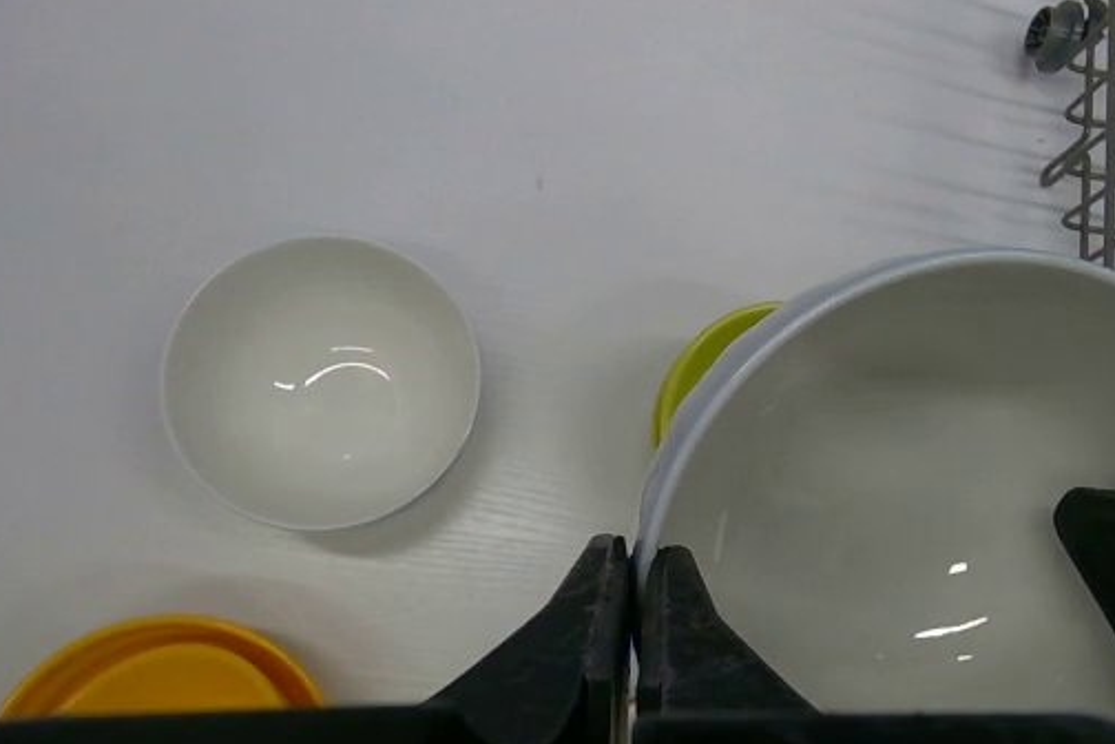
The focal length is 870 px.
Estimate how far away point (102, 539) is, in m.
0.364
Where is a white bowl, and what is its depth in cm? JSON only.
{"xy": [319, 375], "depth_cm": 37.5}
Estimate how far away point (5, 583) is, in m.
0.355
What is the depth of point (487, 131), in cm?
42.3
